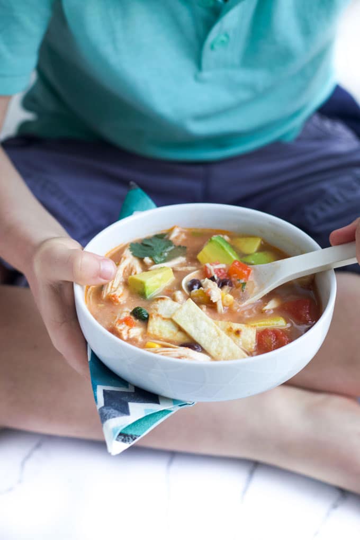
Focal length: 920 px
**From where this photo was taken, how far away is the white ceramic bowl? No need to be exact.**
approximately 0.52 m

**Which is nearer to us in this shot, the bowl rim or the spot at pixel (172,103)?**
the bowl rim

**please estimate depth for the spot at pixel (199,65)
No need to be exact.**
approximately 0.79 m

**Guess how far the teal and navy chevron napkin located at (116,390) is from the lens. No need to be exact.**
approximately 0.57 m

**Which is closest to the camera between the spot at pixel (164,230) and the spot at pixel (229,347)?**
the spot at pixel (229,347)

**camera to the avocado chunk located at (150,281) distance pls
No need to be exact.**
approximately 0.60 m

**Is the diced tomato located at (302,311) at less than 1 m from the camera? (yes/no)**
yes

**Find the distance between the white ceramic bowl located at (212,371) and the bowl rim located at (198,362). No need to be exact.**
approximately 0.01 m

